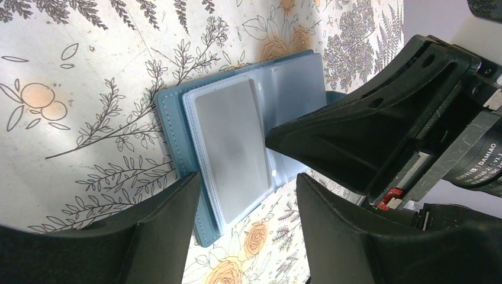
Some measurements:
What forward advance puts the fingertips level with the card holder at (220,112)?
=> 1.2 in
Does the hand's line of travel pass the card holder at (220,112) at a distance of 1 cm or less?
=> no
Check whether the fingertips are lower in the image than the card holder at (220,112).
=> yes
